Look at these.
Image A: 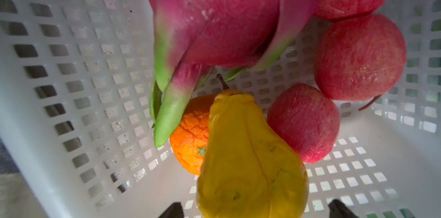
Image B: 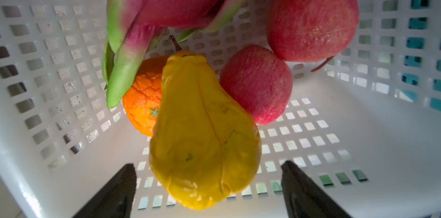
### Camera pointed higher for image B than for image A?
No

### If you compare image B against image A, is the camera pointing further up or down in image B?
Down

